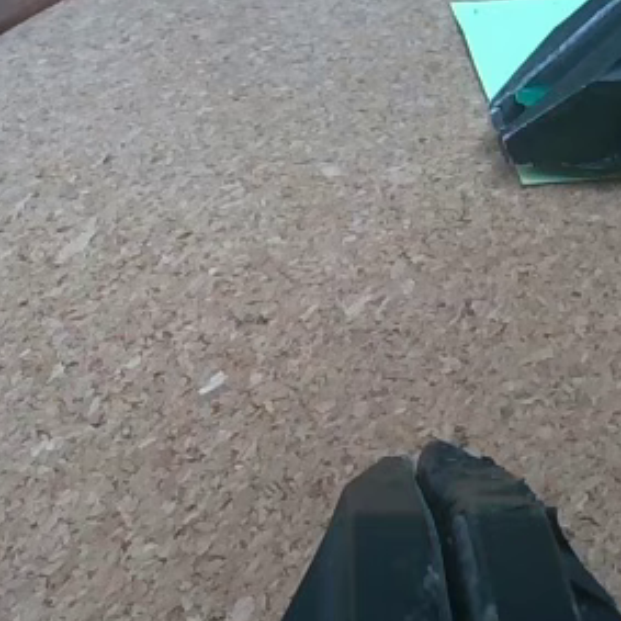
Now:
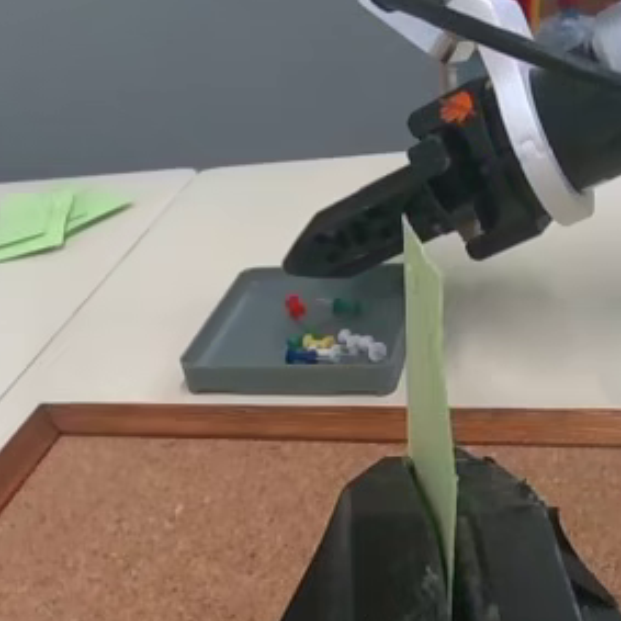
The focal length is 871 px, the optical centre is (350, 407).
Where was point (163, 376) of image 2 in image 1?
out of view
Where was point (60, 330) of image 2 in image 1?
out of view
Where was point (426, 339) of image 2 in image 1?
moved
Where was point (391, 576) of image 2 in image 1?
on the gripper
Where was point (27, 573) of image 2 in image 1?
out of view
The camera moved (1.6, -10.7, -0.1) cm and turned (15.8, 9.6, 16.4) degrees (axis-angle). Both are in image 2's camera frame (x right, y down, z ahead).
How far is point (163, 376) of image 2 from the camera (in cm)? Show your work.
Match in image 1: out of view, so can't triangulate
Estimated depth: about 37.5 cm
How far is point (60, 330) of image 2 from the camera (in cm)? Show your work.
Match in image 1: out of view, so can't triangulate
Estimated depth: about 43.8 cm
